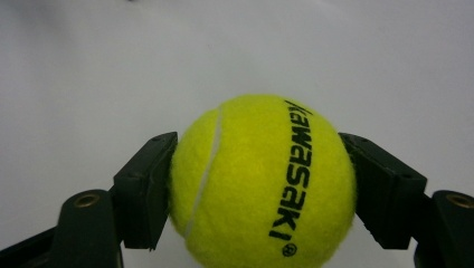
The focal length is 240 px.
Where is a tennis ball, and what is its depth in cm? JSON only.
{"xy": [262, 184], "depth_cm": 6.4}
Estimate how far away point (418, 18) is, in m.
0.23
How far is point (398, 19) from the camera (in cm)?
23.0
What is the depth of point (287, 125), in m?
0.07
